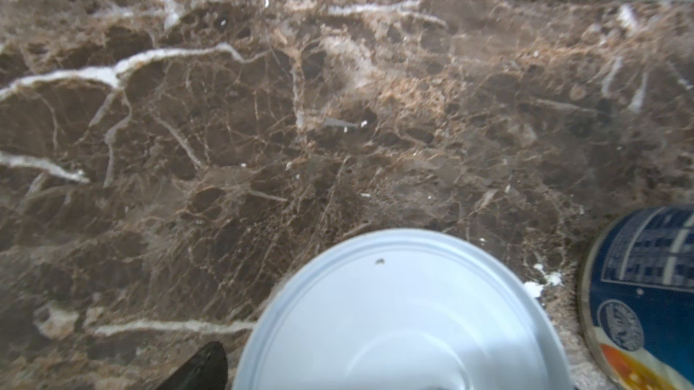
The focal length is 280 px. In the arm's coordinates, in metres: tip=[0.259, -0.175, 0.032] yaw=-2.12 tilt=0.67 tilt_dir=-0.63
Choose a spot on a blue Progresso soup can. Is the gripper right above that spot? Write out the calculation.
Blue Progresso soup can: at (674, 274)
Where the gripper would land: (356, 340)
Gap right in the picture ≈ 0.106 m
Gap up in the picture ≈ 0.028 m
Picture right, in the arm's axes = (cos(yaw), sin(yaw)) = (cos(-2.12), sin(-2.12)) = (-0.522, -0.853)
Picture up, in the arm's axes = (-sin(yaw), cos(yaw)) = (0.853, -0.522)
Move = gap right × picture right + gap up × picture up = 0.106 × (-0.522, -0.853) + 0.028 × (0.853, -0.522) = (-0.031, -0.105) m
Target = tip + move = (0.259, -0.175) + (-0.031, -0.105) = (0.228, -0.280) m
Distance to move = √((-0.031)² + (-0.105)²) = 0.109 m
Lined up (within 0.02 m)? 0.109 ≥ 0.02, so no
